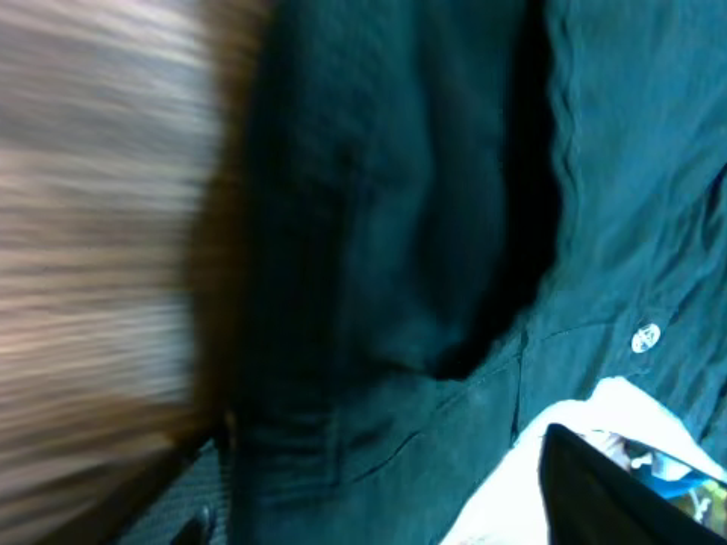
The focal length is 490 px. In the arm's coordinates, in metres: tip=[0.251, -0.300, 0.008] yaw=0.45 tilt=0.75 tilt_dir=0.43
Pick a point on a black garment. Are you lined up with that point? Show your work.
Black garment: at (561, 173)
Going straight down, the gripper lands at: (323, 395)
Offset right in the picture ~ 0.084 m
Offset up in the picture ~ 0.036 m
Picture right, in the arm's axes = (cos(yaw), sin(yaw)) = (cos(0.45), sin(0.45)) = (0.900, 0.435)
Picture up, in the arm's axes = (-sin(yaw), cos(yaw)) = (-0.435, 0.900)
Move = offset right * picture right + offset up * picture up = 0.084 * (0.900, 0.435) + 0.036 * (-0.435, 0.900) = (0.060, 0.069) m
Target = tip + move = (0.251, -0.300) + (0.060, 0.069) = (0.311, -0.231) m
Length of the move = sqrt(0.060**2 + 0.069**2) = 0.091 m
Lined up (within 0.02 m)? 0.091 >= 0.02, so no
